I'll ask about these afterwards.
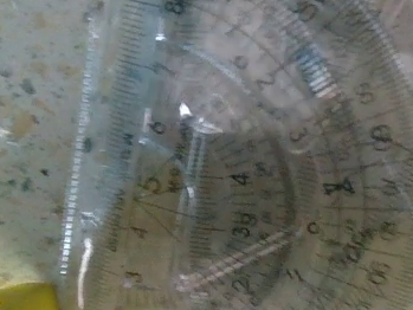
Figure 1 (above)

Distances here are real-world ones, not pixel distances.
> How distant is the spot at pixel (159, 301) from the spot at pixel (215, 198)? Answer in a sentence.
The spot at pixel (215, 198) and the spot at pixel (159, 301) sit about 2.6 centimeters from each other.
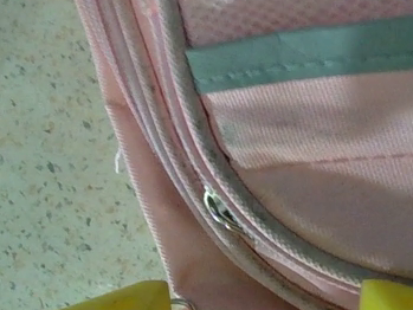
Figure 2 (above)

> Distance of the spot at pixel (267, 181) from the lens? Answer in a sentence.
In camera coordinates, the spot at pixel (267, 181) has a depth of 9.6 centimeters.
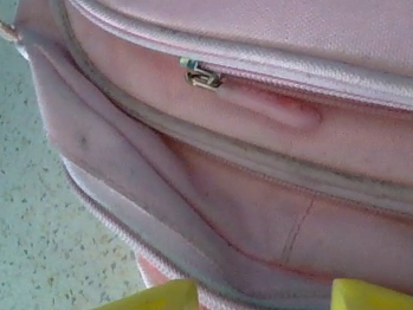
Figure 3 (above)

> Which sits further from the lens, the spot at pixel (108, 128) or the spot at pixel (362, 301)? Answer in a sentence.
In terms of distance to the camera, between the spot at pixel (362, 301) and the spot at pixel (108, 128) the larger belongs to the spot at pixel (108, 128).
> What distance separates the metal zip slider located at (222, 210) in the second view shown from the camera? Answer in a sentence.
The depth of the metal zip slider located at (222, 210) in the second view shown is 10.3 centimeters.
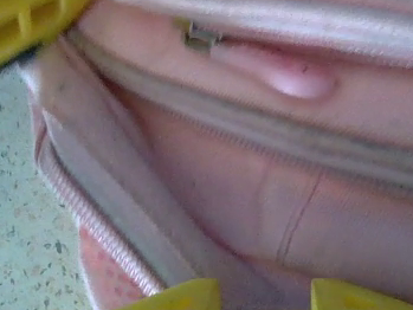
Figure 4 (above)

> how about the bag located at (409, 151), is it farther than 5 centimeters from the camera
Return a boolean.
True
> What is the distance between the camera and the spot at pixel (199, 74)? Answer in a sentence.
The range from the camera to the spot at pixel (199, 74) is 14.3 centimeters.
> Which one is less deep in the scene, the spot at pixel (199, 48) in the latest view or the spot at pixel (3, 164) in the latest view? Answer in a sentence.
Looking at the spot at pixel (199, 48) in the latest view and the spot at pixel (3, 164) in the latest view, the camera sits closer to the spot at pixel (199, 48) in the latest view.
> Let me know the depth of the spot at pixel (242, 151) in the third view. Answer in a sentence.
From where the picture was taken, the spot at pixel (242, 151) in the third view is about 14.7 centimeters away.
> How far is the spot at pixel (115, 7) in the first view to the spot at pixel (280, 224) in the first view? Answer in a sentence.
Between the spot at pixel (115, 7) in the first view and the spot at pixel (280, 224) in the first view, the distance is 5.0 centimeters.
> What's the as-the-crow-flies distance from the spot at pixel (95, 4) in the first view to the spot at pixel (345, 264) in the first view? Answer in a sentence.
The straight-line distance between the spot at pixel (95, 4) in the first view and the spot at pixel (345, 264) in the first view is 6.8 centimeters.
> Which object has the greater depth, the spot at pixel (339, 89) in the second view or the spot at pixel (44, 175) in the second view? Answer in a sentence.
Comparing how far the spot at pixel (339, 89) in the second view and the spot at pixel (44, 175) in the second view are from the camera, the farther is the spot at pixel (44, 175) in the second view.
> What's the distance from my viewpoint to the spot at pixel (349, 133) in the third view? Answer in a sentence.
The spot at pixel (349, 133) in the third view has a depth from the camera of 12.8 centimeters.
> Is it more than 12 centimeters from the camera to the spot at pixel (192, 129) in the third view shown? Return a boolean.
True
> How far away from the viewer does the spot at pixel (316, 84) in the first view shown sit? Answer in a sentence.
Seen from the camera, the spot at pixel (316, 84) in the first view shown lies at a depth of 8.1 centimeters.
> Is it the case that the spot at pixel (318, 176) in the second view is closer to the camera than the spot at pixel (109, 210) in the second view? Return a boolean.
True
